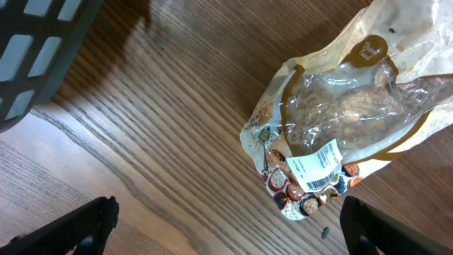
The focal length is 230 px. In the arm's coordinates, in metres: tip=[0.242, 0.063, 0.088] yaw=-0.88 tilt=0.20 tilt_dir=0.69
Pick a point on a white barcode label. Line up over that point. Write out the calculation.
White barcode label: at (315, 167)
Spot straight below the gripper: (226, 137)
Offset right in the image ≈ 0.068 m
Offset up in the image ≈ -0.016 m
Image right, in the arm's axes = (cos(yaw), sin(yaw)) = (cos(-0.88), sin(-0.88)) = (0.637, -0.771)
Image up, in the arm's axes = (-sin(yaw), cos(yaw)) = (0.771, 0.637)
Move = offset right · image right + offset up · image up = 0.068 · (0.637, -0.771) + (-0.016) · (0.771, 0.637) = (0.031, -0.063) m
Goal = tip + move = (0.242, 0.063) + (0.031, -0.063) = (0.273, 0.000) m
Length of the move = √(0.031² + (-0.063)²) = 0.070 m
Lined up already (within 0.02 m)? 0.070 ≥ 0.02, so no
